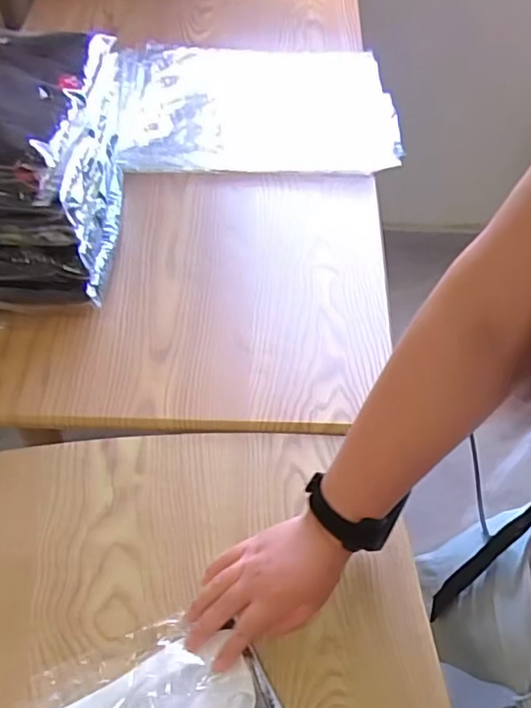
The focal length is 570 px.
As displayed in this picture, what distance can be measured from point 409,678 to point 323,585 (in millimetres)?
122

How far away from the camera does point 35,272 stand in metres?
0.661

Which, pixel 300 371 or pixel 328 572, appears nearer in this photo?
pixel 328 572

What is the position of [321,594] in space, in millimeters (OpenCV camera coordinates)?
(47, 204, 446)

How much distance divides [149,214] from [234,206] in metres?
0.117

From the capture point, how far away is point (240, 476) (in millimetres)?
574

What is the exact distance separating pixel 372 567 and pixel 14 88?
22.81 inches

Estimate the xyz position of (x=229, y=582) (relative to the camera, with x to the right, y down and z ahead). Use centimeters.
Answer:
(-3.1, 19.5, 45.1)

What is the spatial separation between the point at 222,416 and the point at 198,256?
9.93 inches

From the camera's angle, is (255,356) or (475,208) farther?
(475,208)

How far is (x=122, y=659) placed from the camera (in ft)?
1.451

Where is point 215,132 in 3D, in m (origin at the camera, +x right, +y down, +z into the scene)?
(-0.073, -0.310, 0.943)

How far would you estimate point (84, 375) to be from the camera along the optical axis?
2.134 ft

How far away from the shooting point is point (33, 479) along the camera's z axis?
22.32 inches

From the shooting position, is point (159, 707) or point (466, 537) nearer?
point (159, 707)

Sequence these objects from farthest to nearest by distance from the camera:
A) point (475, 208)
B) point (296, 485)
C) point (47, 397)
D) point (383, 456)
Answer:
1. point (475, 208)
2. point (47, 397)
3. point (296, 485)
4. point (383, 456)

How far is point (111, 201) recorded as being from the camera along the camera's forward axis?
2.620 ft

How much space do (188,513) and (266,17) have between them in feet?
3.482

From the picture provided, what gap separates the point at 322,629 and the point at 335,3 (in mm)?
1191

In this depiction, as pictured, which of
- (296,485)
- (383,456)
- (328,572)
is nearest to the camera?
(383,456)

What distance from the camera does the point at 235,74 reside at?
103.8 centimetres

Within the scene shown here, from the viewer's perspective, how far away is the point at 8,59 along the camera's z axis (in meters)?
0.678

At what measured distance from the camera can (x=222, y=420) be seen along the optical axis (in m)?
0.612
